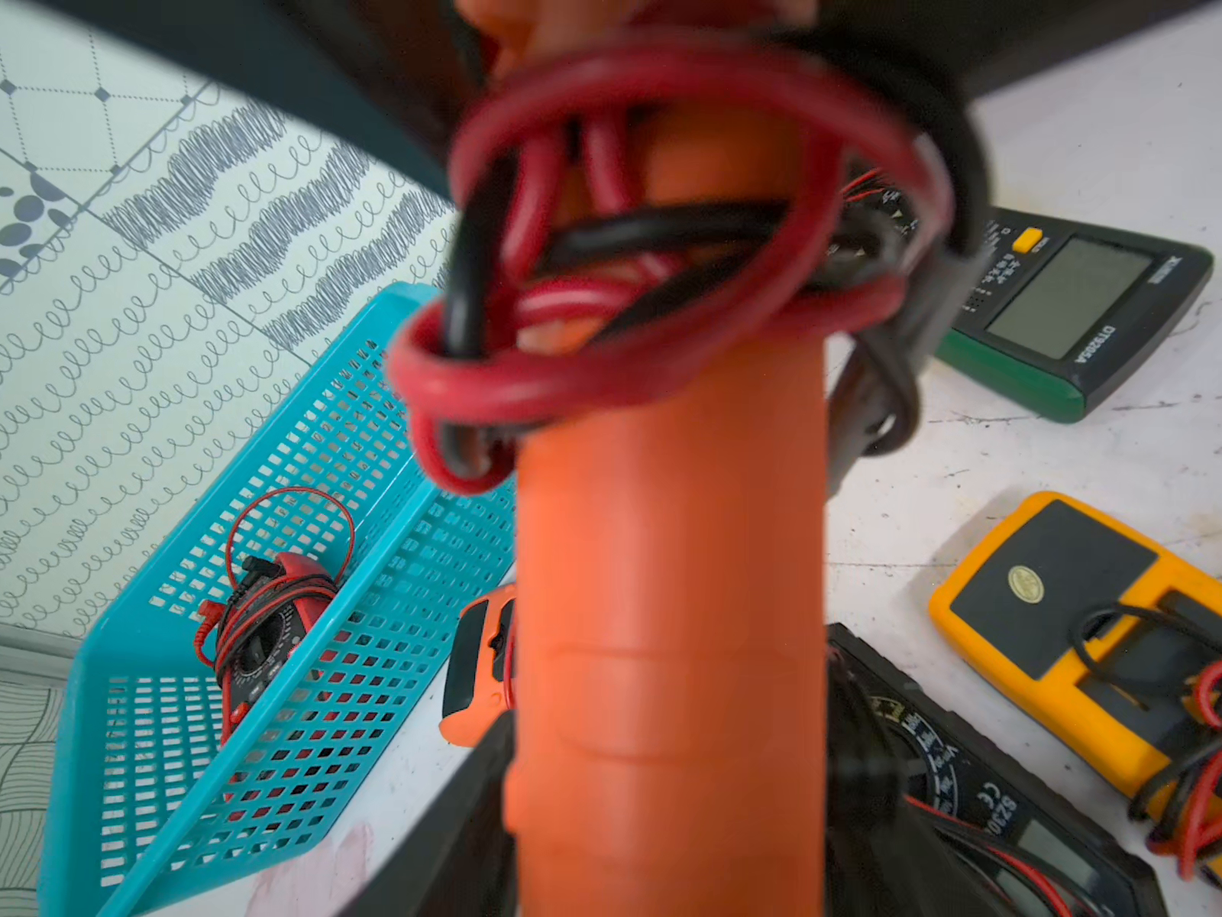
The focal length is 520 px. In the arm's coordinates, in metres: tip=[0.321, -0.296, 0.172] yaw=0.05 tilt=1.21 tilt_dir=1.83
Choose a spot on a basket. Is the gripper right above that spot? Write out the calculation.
Basket: pixel (173, 816)
Where the gripper would land: (859, 822)
Gap right in the picture: about -0.279 m
Gap up in the picture: about 0.006 m
Picture right, in the arm's axes = (cos(yaw), sin(yaw)) = (cos(0.05), sin(0.05)) = (0.999, 0.050)
Picture up, in the arm's axes = (-sin(yaw), cos(yaw)) = (-0.050, 0.999)
Move = gap right * picture right + gap up * picture up = -0.279 * (0.999, 0.050) + 0.006 * (-0.050, 0.999) = (-0.279, -0.008) m
New position = tip + move = (0.321, -0.296) + (-0.279, -0.008) = (0.042, -0.304) m
Length of the move = sqrt((-0.279)^2 + (-0.008)^2) = 0.279 m
Lined up (within 0.02 m)? 0.279 >= 0.02, so no
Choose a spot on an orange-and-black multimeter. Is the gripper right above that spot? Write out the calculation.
Orange-and-black multimeter: pixel (1059, 562)
Where the gripper would land: (859, 822)
Gap right in the picture: about 0.092 m
Gap up in the picture: about 0.063 m
Picture right, in the arm's axes = (cos(yaw), sin(yaw)) = (cos(0.05), sin(0.05)) = (0.999, 0.050)
Picture up, in the arm's axes = (-sin(yaw), cos(yaw)) = (-0.050, 0.999)
Move = gap right * picture right + gap up * picture up = 0.092 * (0.999, 0.050) + 0.063 * (-0.050, 0.999) = (0.089, 0.068) m
New position = tip + move = (0.321, -0.296) + (0.089, 0.068) = (0.410, -0.228) m
Length of the move = sqrt(0.089^2 + 0.068^2) = 0.112 m
Lined up (within 0.02 m)? 0.112 >= 0.02, so no
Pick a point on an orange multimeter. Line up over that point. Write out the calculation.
Orange multimeter: pixel (479, 666)
Where the gripper would land: (859, 822)
Gap right in the picture: about -0.166 m
Gap up in the picture: about 0.066 m
Picture right, in the arm's axes = (cos(yaw), sin(yaw)) = (cos(0.05), sin(0.05)) = (0.999, 0.050)
Picture up, in the arm's axes = (-sin(yaw), cos(yaw)) = (-0.050, 0.999)
Move = gap right * picture right + gap up * picture up = -0.166 * (0.999, 0.050) + 0.066 * (-0.050, 0.999) = (-0.169, 0.058) m
New position = tip + move = (0.321, -0.296) + (-0.169, 0.058) = (0.152, -0.238) m
Length of the move = sqrt((-0.169)^2 + 0.058^2) = 0.179 m
Lined up before the move (within 0.02 m)? 0.179 >= 0.02, so no
